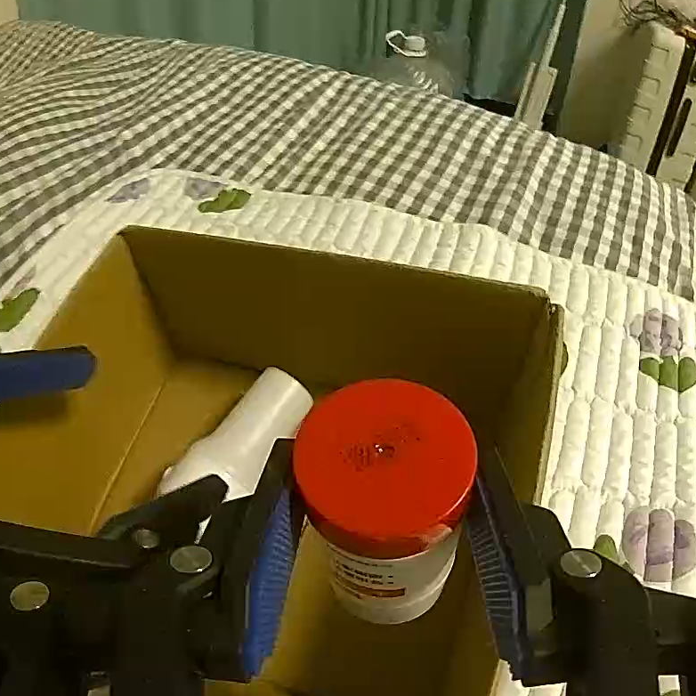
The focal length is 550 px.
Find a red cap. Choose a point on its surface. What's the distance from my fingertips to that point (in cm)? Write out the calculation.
Where the fingertips would meet: at (390, 466), depth ≈ 12.9 cm
Red cap: at (384, 454), depth ≈ 10.2 cm
Ahead = object depth − fingertip depth = 10.2 − 12.9 = -2.7 cm
Right of the fingertips ≈ -0.1 cm
Down from the fingertips ≈ -1.0 cm
Straight-line distance = √(ahead² + right² + down²) = √((-2.7)² + (-0.1)² + (-1.0)²) = 2.9 cm
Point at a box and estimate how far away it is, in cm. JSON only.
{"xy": [181, 317], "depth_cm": 30.4}
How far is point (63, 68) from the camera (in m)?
0.581
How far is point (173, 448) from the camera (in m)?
0.298
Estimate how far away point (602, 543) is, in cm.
24.9
